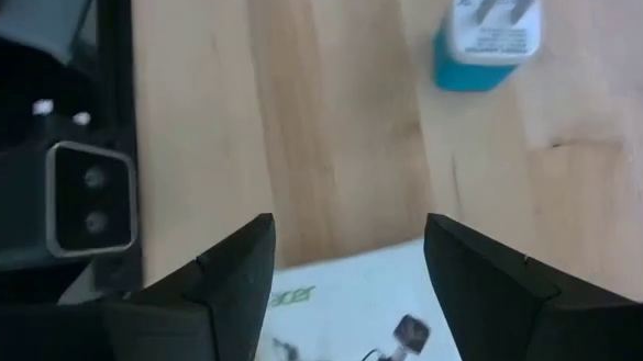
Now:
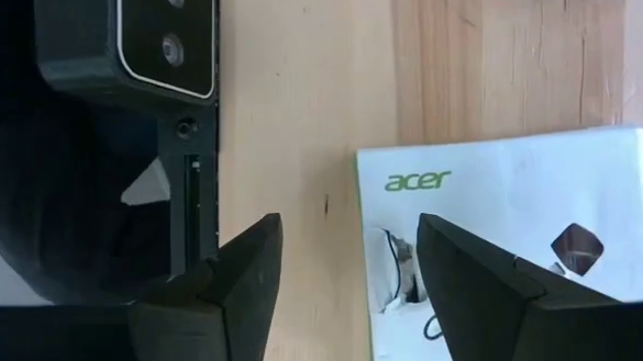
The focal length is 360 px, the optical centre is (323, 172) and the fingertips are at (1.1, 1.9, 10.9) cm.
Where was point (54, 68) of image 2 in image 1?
out of view
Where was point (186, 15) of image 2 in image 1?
[107, 191]
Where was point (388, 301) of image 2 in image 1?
out of view
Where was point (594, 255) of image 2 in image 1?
[423, 337]
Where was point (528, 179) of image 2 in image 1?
[369, 285]
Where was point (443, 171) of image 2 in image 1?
[309, 286]
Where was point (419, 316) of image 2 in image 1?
out of view
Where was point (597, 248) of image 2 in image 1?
[425, 332]
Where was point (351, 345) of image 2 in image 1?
out of view
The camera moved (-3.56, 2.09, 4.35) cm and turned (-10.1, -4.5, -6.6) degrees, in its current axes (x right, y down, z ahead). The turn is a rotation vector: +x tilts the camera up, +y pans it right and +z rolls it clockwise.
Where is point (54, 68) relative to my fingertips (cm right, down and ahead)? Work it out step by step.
Same point in image 1: out of view, so can't triangulate
Depth ≈ 9.1 cm
Right of the camera ≈ -7.0 cm
Down from the camera ≈ -2.7 cm
Offset = (right, down, depth) - fingertips = (-7.0, -2.7, 9.1) - (1.1, 1.9, 10.9) = (-8.1, -4.6, -1.8) cm
Between the fingers? no
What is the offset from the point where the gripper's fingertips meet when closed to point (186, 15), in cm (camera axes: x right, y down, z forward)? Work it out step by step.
Same point in image 1: (107, 191)
Lens distortion: small
Corrected for the turn = (107, 191) rotated by (10.1, 4.5, 6.6) degrees = (144, 105)
Parallax in y = 105 - 15 = 90 px
Pixels from centre = 105 - 172 = -67 px
Depth = (focal length · move down - pixels from centre · move ahead) / parallax = (360 · 2.09 - (-67) · 4.35) / 90 = (752.4 - (-291.45)) / 90 = 1043.85 / 90 = 11.6 cm
Right of the camera = (x - centre x) · depth / focal length = (186 - 323) · 11.6 / 360 = -4.4 cm
Down from the camera = (y - centre y) · depth / focal length = (15 - 172) · 11.6 / 360 = -5.1 cm
Offset = (right, down, depth) - fingertips = (-4.4, -5.1, 11.6) - (1.1, 1.9, 10.9) = (-5.5, -7.0, 0.7) cm
Between the fingers? no
